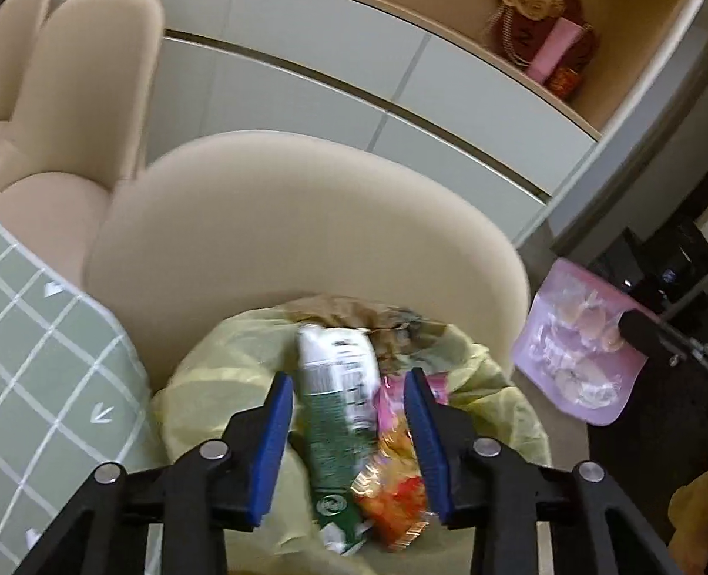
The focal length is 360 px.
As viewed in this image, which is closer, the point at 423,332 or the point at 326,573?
the point at 326,573

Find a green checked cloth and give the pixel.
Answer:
[27,390]

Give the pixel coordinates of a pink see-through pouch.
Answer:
(579, 355)

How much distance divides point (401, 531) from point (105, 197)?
0.844 metres

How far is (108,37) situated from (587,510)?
2.783ft

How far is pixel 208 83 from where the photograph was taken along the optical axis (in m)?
0.690

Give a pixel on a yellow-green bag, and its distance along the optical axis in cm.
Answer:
(209, 384), 18.0 cm

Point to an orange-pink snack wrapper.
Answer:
(394, 484)

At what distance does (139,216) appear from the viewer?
19.6 centimetres

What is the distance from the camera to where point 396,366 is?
0.273 m

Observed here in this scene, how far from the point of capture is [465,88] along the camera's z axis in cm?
60.7

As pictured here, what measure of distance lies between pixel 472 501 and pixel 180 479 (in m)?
0.062

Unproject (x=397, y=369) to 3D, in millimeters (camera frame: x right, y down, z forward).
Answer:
(33, 63, 271)

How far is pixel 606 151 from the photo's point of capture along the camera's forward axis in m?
1.883

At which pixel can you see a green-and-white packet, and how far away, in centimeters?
(338,390), 21.4 centimeters

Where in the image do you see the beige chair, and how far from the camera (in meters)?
[291,226], 0.234 meters

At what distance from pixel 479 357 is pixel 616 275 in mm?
1478

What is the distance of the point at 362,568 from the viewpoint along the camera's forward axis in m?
0.128

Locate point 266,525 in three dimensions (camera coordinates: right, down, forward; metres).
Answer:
(-0.039, 0.107, 0.134)

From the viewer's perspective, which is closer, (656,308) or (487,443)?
(487,443)

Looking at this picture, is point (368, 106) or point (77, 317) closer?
point (77, 317)

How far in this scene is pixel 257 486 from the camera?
7.0 centimetres

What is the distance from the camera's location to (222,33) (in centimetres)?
60.1
